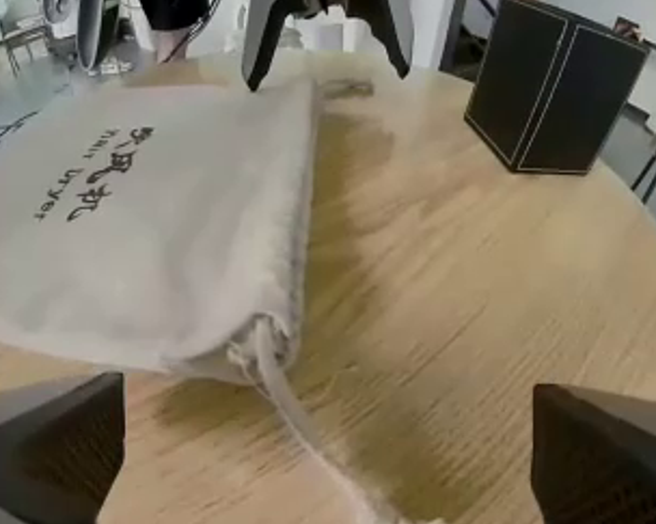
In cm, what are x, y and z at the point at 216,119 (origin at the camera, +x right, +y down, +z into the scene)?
(-8.7, -11.0, 23.2)

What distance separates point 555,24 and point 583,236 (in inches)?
5.42

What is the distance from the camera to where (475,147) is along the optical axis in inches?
9.70

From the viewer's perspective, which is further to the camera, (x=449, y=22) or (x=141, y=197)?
(x=449, y=22)

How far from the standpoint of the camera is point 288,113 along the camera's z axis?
22.9 centimetres

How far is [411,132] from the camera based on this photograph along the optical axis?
0.255 m

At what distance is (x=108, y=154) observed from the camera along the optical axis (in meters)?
0.205

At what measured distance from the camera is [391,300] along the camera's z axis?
149 mm

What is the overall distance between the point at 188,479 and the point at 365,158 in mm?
208

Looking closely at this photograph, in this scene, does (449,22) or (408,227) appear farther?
(449,22)

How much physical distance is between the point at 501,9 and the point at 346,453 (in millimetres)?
299

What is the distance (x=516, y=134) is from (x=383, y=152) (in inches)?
4.00

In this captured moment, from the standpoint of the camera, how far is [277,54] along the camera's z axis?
0.380 meters

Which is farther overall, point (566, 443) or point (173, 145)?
point (173, 145)

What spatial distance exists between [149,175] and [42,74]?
12.855 ft

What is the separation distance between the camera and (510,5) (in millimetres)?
181

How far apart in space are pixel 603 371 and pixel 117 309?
8.65 inches

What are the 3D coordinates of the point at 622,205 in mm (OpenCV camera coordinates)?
(239, -39, 211)

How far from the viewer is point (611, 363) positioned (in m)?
0.128

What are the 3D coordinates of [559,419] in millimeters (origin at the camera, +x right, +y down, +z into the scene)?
(72, 51, 87)

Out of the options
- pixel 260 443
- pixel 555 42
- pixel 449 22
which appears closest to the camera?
pixel 260 443

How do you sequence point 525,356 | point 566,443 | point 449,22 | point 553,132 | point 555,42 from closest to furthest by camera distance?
point 566,443 → point 525,356 → point 555,42 → point 553,132 → point 449,22

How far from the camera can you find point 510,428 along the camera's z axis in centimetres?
11.2
